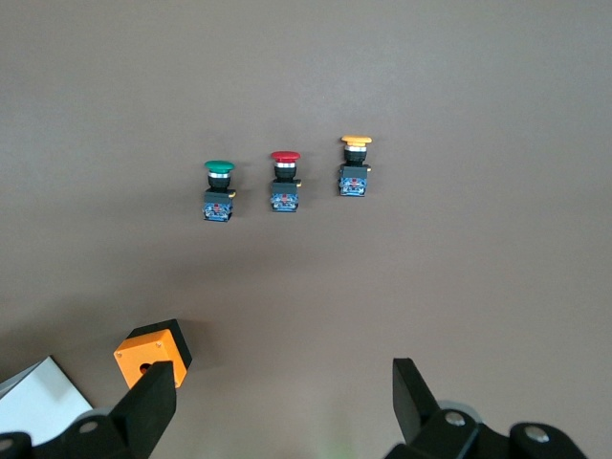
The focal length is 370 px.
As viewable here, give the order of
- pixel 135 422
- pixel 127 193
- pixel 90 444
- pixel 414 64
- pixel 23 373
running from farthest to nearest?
pixel 23 373
pixel 127 193
pixel 414 64
pixel 135 422
pixel 90 444

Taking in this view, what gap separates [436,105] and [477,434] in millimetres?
467

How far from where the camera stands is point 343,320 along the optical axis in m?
0.570

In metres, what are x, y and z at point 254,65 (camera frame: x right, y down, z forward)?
(-0.069, -0.213, 0.473)

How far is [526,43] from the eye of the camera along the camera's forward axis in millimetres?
471

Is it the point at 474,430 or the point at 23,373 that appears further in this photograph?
the point at 23,373

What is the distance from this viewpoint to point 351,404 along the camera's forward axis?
2.008 feet

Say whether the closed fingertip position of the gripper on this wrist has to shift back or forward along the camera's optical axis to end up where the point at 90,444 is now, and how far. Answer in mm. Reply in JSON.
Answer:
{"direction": "back", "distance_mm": 67}

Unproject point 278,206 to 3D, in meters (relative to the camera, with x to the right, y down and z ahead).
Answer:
(-0.039, -0.033, 0.497)

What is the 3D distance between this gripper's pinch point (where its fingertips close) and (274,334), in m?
0.425

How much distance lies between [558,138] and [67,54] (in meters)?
0.658

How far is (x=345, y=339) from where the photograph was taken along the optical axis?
58.0 cm

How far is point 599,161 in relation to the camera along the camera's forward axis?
1.682 ft

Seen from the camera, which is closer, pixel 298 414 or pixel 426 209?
pixel 426 209

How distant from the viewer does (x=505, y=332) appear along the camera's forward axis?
0.582 meters

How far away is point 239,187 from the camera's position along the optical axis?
51.5 cm

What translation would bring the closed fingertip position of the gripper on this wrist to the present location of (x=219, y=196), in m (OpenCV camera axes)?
(-0.107, -0.106, 0.328)

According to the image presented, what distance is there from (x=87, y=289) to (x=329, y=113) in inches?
17.18

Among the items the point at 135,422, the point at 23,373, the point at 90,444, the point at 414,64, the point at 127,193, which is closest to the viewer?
the point at 90,444

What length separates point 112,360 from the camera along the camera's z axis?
0.580 metres

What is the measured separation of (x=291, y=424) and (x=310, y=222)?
1.151 ft

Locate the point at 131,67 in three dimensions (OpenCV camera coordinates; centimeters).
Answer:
(-22.7, -21.0, 47.0)

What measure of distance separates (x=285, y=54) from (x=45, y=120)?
1.079 feet

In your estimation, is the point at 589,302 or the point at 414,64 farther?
the point at 589,302

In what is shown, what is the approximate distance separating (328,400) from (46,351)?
453 mm

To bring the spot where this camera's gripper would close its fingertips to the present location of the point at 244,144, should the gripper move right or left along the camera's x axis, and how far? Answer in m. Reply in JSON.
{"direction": "left", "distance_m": 0.075}

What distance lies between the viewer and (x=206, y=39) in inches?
18.26
